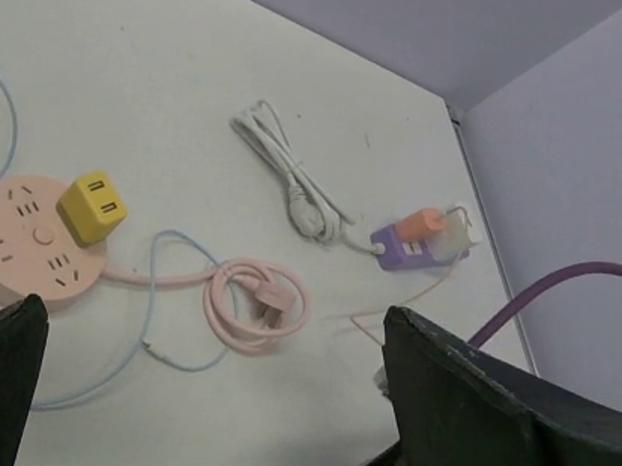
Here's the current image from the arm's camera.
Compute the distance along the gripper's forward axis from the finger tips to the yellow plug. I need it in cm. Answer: 19.9 centimeters
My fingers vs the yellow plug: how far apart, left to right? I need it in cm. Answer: 9.9 centimeters left
